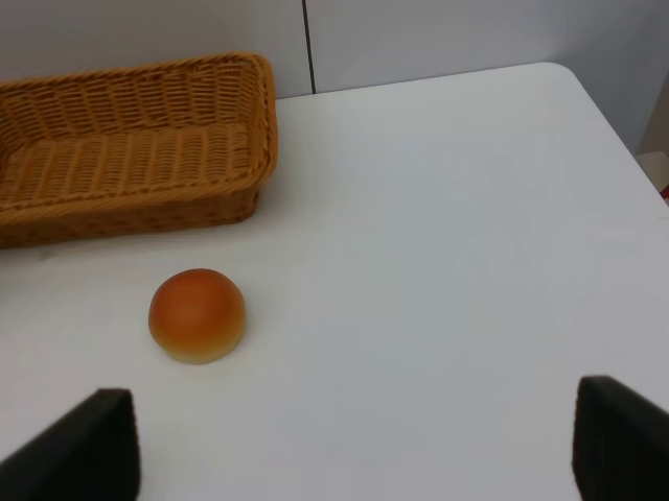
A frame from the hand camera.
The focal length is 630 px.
How far are the point at (330, 42) and the point at (220, 66) from each other? (Unit: m)
=> Approximately 0.111 m
Depth of the point at (249, 260) from the viewer? (Unit: m)
=> Approximately 0.512 m
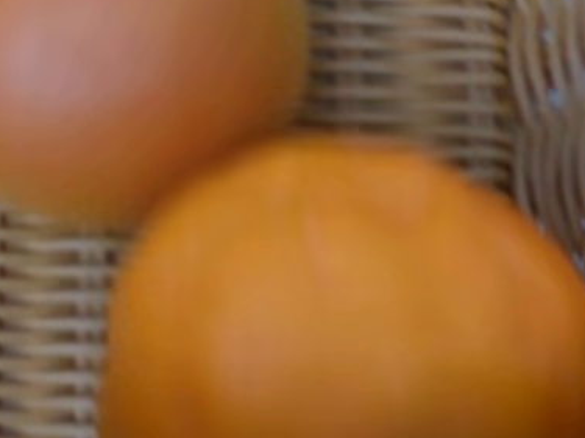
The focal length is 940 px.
How far are the point at (563, 236) and the point at (397, 45) from each other? (Unit: m)
=> Approximately 0.050 m
Depth of the point at (429, 108) from the viewer? (Unit: m)
=> Approximately 0.193 m
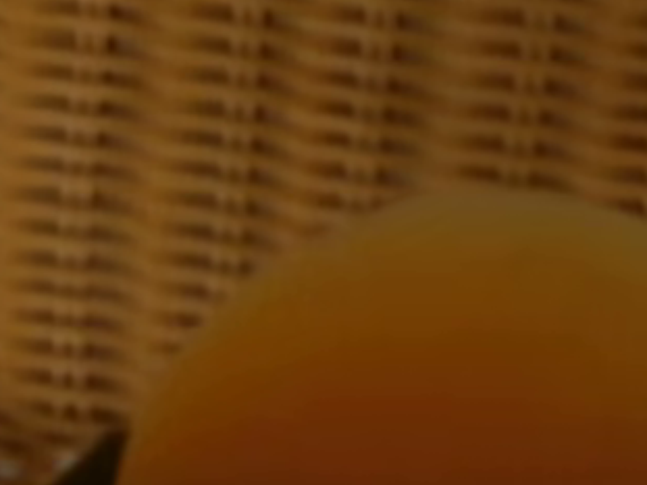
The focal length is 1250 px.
How far are the point at (105, 182) and the point at (531, 163) from each other? (Unit: m)
=> Approximately 0.072 m
Depth of the point at (531, 163) from the viewer? (Unit: m)
=> Approximately 0.208 m
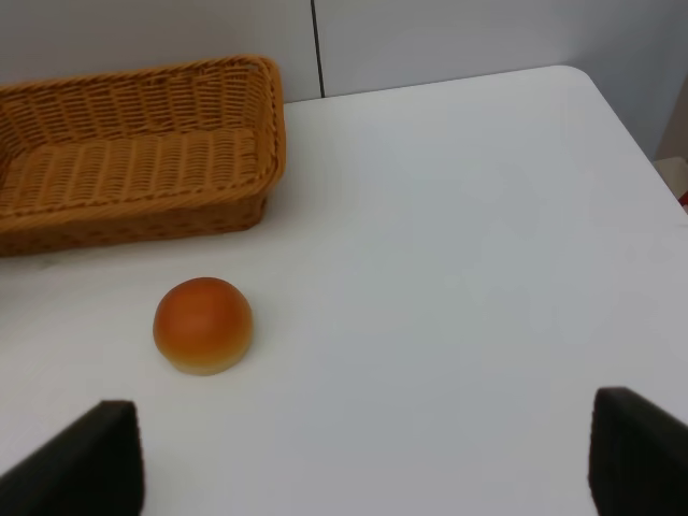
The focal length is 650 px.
How far are the point at (407, 301) and the point at (627, 69) from each other? (Unit: m)
=> Approximately 0.393 m
Depth of the point at (627, 69) from the viewer? (Unit: m)
=> Approximately 0.680 m
